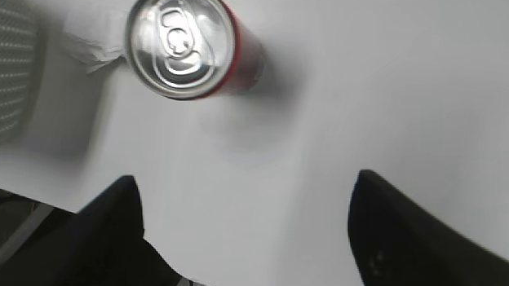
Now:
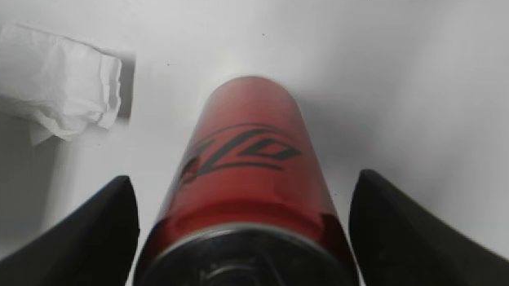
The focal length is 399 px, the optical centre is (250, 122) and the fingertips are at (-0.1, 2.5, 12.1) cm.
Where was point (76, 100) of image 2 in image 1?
[115, 41]
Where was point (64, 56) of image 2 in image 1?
[109, 19]
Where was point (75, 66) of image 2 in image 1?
[115, 23]
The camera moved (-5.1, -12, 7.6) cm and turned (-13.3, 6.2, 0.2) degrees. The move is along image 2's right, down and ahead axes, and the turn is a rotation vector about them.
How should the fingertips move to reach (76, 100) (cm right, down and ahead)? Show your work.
Match in image 1: (115, 41)
Lens distortion: small
Corrected for the turn = (115, 41) rotated by (13.3, -6.2, -0.2) degrees = (51, -68)
Shift in y = -68 - 100 = -168 px
Pixels from centre = -68 - 122 = -190 px
Depth = (focal length × move down - pixels from centre × move ahead) / shift = (399 × (-12) - (-190) × 7.6) / (-168) = (-4788 - (-1444)) / (-168) = -3344 / (-168) = 19.9 cm
Right of the camera = (x - centre x) × depth / focal length = (76 - 250) × 19.9 / 399 = -8.7 cm
Down from the camera = (y - centre y) × depth / focal length = (100 - 122) × 19.9 / 399 = -1.1 cm
From the fingertips = (right, down, depth) - fingertips = (-8.7, -1.1, 19.9) - (-0.1, 2.5, 12.1) = (-8.6, -3.6, 7.8) cm
Would closing now pinch that exact spot? no
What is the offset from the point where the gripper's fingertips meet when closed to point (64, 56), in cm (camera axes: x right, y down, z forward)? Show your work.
Match in image 1: (109, 19)
Lens distortion: small
Corrected for the turn = (109, 19) rotated by (13.3, -6.2, -0.2) degrees = (41, -96)
Shift in y = -96 - 56 = -152 px
Pixels from centre = -96 - 122 = -218 px
Depth = (focal length × move down - pixels from centre × move ahead) / shift = (399 × (-12) - (-218) × 7.6) / (-152) = (-4788 - (-1656.8)) / (-152) = -3131.2 / (-152) = 20.6 cm
Right of the camera = (x - centre x) × depth / focal length = (64 - 250) × 20.6 / 399 = -9.6 cm
Down from the camera = (y - centre y) × depth / focal length = (56 - 122) × 20.6 / 399 = -3.4 cm
From the fingertips = (right, down, depth) - fingertips = (-9.6, -3.4, 20.6) - (-0.1, 2.5, 12.1) = (-9.5, -5.9, 8.5) cm
Would closing now pinch that exact spot? no
